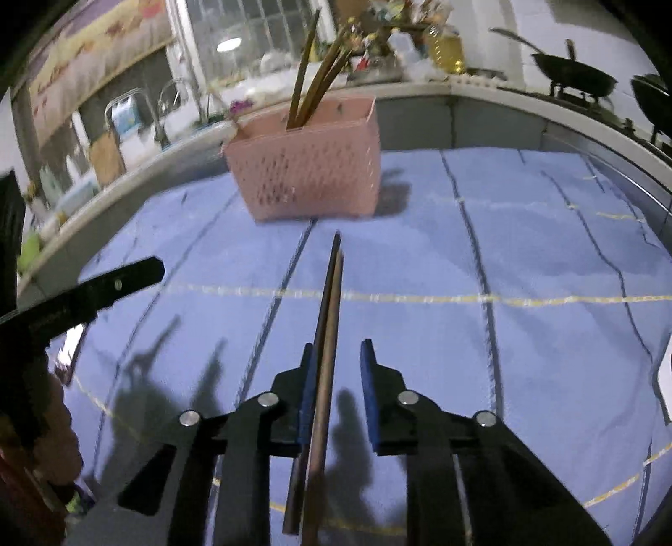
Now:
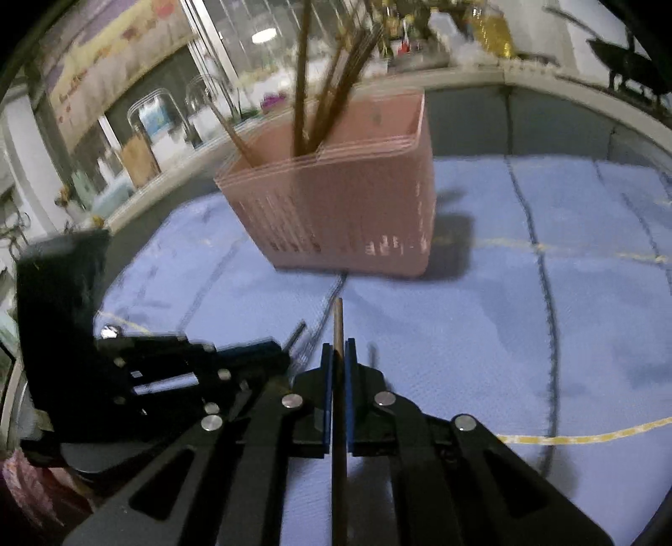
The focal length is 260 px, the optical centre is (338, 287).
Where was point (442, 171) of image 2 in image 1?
[386, 159]
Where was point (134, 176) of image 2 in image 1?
[100, 174]
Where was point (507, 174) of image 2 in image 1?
[440, 159]
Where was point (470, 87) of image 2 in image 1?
[418, 97]
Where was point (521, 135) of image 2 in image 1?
[462, 138]
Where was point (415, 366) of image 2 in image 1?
[372, 263]
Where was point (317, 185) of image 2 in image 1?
[301, 148]
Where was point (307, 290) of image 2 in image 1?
[284, 232]
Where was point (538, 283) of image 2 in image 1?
[459, 216]
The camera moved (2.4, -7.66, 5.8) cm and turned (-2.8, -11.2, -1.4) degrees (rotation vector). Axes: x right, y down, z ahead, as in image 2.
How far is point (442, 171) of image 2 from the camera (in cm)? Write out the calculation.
Match in image 1: (386, 159)
Lens distortion: too large to triangulate
Depth by eye ≈ 28.6 cm
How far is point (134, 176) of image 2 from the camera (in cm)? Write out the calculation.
Match in image 1: (100, 174)
Lens distortion: too large to triangulate
Depth by eye ≈ 92.8 cm
